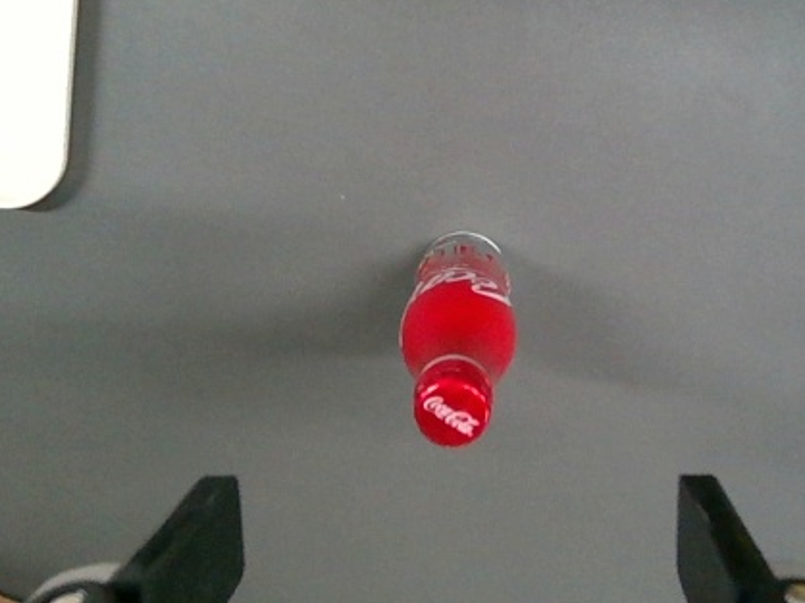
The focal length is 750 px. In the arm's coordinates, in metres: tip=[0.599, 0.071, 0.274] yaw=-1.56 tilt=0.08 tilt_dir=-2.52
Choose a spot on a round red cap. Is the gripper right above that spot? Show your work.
Round red cap: at (453, 405)
Going straight down, the gripper lands at: (460, 278)
Gap right in the picture ≈ -0.002 m
Gap up in the picture ≈ -0.023 m
Picture right, in the arm's axes = (cos(yaw), sin(yaw)) = (cos(-1.56), sin(-1.56)) = (0.011, -1.000)
Picture up, in the arm's axes = (-sin(yaw), cos(yaw)) = (1.000, 0.011)
Move = gap right × picture right + gap up × picture up = -0.002 × (0.011, -1.000) + (-0.023) × (1.000, 0.011) = (-0.023, 0.002) m
New position = tip + move = (0.599, 0.071) + (-0.023, 0.002) = (0.576, 0.073) m
Length of the move = √((-0.023)² + 0.002²) = 0.023 m
Lined up (within 0.02 m)? 0.023 ≥ 0.02, so no
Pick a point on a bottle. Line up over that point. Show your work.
Bottle: at (457, 330)
Going straight down, the gripper lands at: (460, 278)
Gap right in the picture ≈ -0.001 m
Gap up in the picture ≈ -0.012 m
Picture right, in the arm's axes = (cos(yaw), sin(yaw)) = (cos(-1.56), sin(-1.56)) = (0.011, -1.000)
Picture up, in the arm's axes = (-sin(yaw), cos(yaw)) = (1.000, 0.011)
Move = gap right × picture right + gap up × picture up = -0.001 × (0.011, -1.000) + (-0.012) × (1.000, 0.011) = (-0.012, 0.001) m
New position = tip + move = (0.599, 0.071) + (-0.012, 0.001) = (0.587, 0.072) m
Length of the move = √((-0.012)² + 0.001²) = 0.012 m
Lined up before moving (within 0.02 m)? 0.012 < 0.02, so yes
